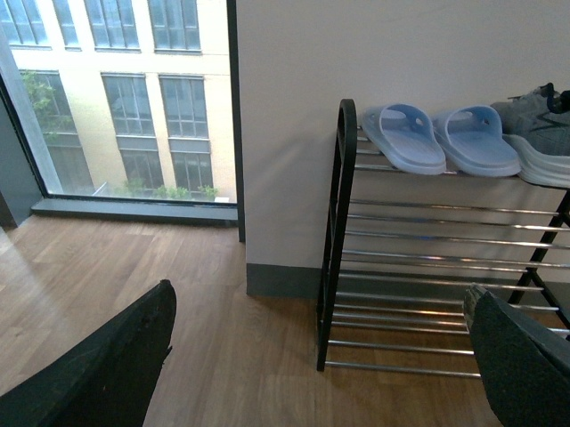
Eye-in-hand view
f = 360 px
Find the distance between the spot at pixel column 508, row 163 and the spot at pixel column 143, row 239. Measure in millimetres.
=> 1084 millimetres.
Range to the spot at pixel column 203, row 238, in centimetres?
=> 122.4 centimetres.
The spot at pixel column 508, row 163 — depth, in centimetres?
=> 48.6 centimetres.
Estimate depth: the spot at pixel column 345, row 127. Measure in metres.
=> 0.508 metres.
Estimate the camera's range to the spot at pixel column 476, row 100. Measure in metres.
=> 0.624 metres.
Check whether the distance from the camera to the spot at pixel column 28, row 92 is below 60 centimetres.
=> No.
